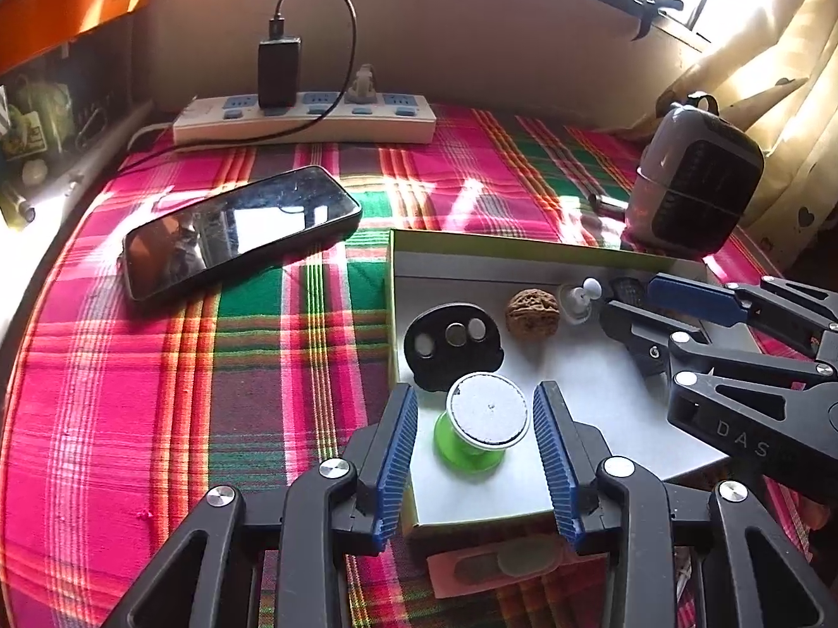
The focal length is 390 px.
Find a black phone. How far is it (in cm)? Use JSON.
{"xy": [222, 236], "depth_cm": 19.8}
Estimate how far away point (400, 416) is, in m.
0.101
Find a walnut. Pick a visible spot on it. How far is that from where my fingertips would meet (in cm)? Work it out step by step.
Where the fingertips would meet: at (473, 395), depth ~ 13.1 cm
Walnut: at (531, 313), depth ~ 20.2 cm
Ahead = object depth - fingertip depth = 20.2 - 13.1 = 7.1 cm
Right of the fingertips ~ 3.0 cm
Down from the fingertips ~ -2.5 cm
Distance = sqrt(ahead**2 + right**2 + down**2) = sqrt(7.1**2 + 3.0**2 + (-2.5)**2) = 8.1 cm
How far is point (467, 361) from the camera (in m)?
0.181
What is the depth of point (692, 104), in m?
0.286
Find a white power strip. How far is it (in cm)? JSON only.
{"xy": [394, 119], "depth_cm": 32.7}
